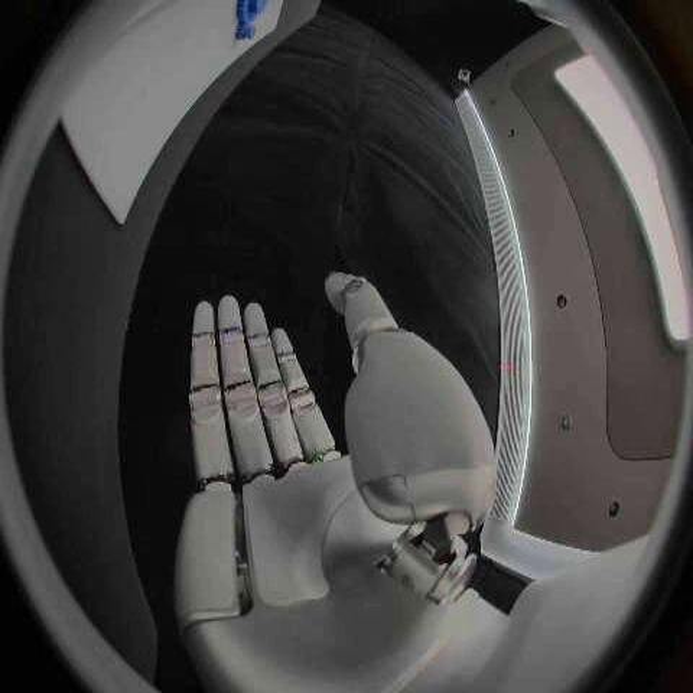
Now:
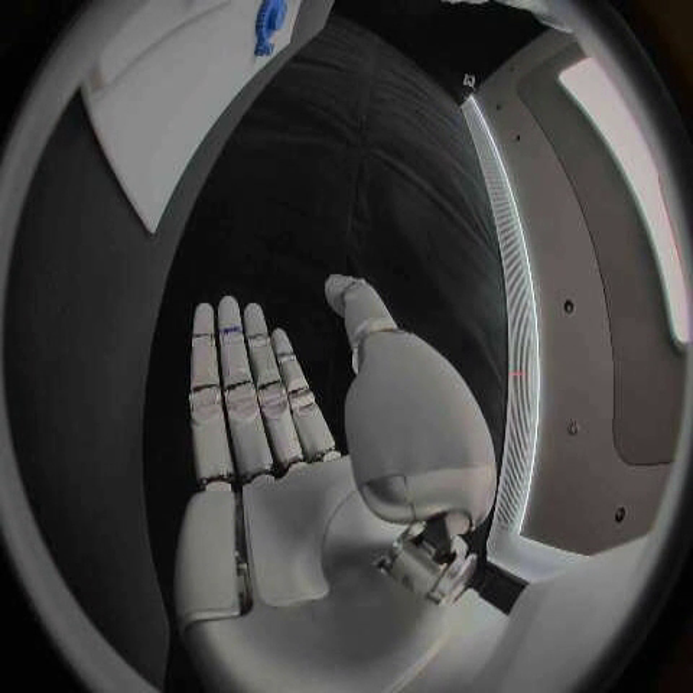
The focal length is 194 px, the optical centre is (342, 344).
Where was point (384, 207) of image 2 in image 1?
[377, 200]
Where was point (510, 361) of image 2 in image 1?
[504, 357]
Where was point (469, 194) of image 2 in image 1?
[463, 188]
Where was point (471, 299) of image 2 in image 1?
[465, 294]
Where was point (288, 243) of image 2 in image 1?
[277, 237]
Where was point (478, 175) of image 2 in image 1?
[472, 170]
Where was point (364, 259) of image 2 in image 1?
[356, 253]
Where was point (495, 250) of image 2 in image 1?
[489, 245]
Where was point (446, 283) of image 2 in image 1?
[440, 278]
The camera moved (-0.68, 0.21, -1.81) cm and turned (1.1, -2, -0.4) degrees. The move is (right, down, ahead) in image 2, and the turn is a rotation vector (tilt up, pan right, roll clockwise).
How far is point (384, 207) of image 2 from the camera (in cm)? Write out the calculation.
Match in image 1: (377, 200)
Lens distortion: too large to triangulate
Depth ≈ 76.9 cm
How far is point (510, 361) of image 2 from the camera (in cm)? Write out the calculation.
Match in image 1: (504, 357)
Lens distortion: too large to triangulate
Depth ≈ 104.6 cm
